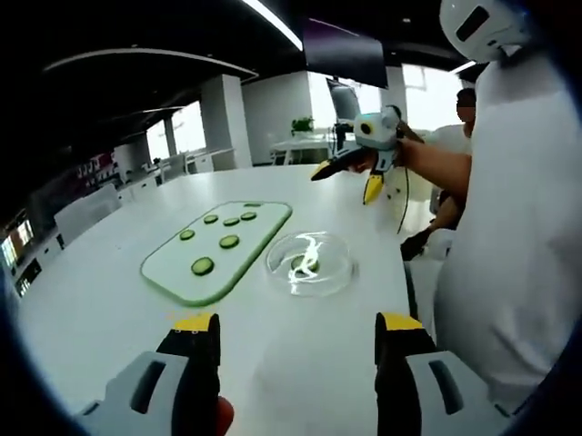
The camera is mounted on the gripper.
**Question:** What's the camera depth reading for the point at 371,346 in mm?
**Answer:** 127 mm or so.

**Question:** Can you tell me which is farther away, the point at 296,345 or the point at 268,83?
**Answer:** The point at 268,83, it's more distant.

**Question:** Ranking the point at 377,226 and the point at 265,117 by distance from the camera, which comes out farther?
**Answer:** The point at 265,117 is deeper.

**Question:** Along the viewing direction, how far away is the point at 339,363 in mm?
**Answer:** It's about 119 mm away.

**Question:** Depth reading at the point at 207,126 in mm?
**Answer:** Its depth is about 3815 mm.

